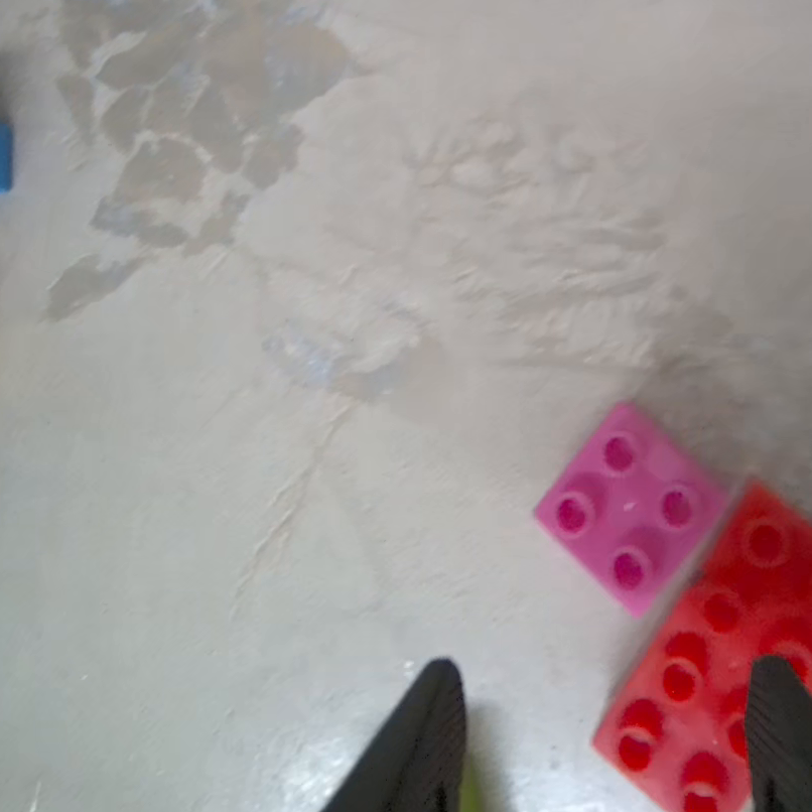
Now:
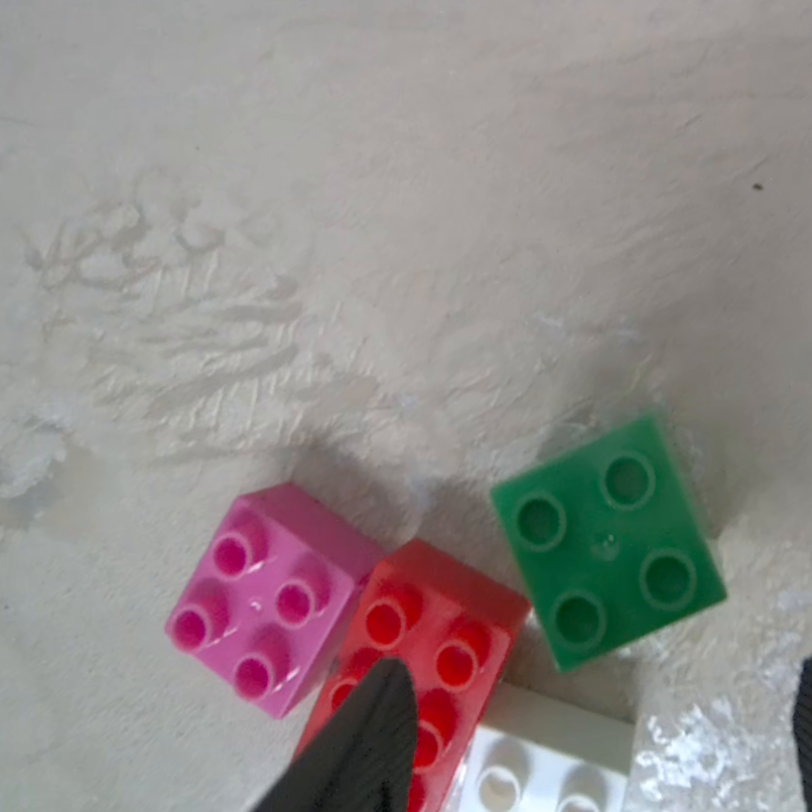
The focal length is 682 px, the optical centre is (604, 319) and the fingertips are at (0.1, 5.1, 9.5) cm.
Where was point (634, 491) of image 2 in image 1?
out of view
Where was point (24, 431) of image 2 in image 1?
[382, 314]
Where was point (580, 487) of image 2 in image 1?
out of view
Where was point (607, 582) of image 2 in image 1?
out of view
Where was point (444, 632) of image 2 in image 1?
out of view
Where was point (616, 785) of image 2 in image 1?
out of view
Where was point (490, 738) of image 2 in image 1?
out of view
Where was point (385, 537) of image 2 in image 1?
[722, 469]
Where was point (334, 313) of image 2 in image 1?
[696, 250]
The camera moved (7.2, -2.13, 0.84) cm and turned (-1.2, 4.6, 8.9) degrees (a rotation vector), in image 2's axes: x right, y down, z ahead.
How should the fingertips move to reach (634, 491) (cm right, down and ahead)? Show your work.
In image 1: out of view, so can't triangulate
Estimated depth: about 11.6 cm
Right of the camera: about 0.5 cm
Down from the camera: about 2.7 cm
From the fingertips = (right, down, depth) - fingertips = (0.5, 2.7, 11.6) - (0.1, 5.1, 9.5) = (0.4, -2.4, 2.1) cm
Would the fingertips close on that exact spot? no
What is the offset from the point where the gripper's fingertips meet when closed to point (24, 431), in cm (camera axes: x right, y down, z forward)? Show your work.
In image 1: (382, 314)
Lens distortion: small
Corrected for the turn = (382, 314) rotated by (1.2, -4.6, -8.9) degrees = (321, 339)
Disparity in x = 321 - 24 = 297 px
Pixels from centre = 321 - 604 = -283 px
Depth = (focal length * move right - pixels from centre * move ahead) / disparity = (682 * 7.2 - (-283) * 0.84) / 297 = (4910.4 - (-237.72)) / 297 = 5148.12 / 297 = 17.3 cm
Right of the camera: about -14.8 cm
Down from the camera: about 2.7 cm
From the fingertips = (right, down, depth) - fingertips = (-14.8, 2.7, 17.3) - (0.1, 5.1, 9.5) = (-14.9, -2.4, 7.8) cm
Would the fingertips close on that exact spot? no
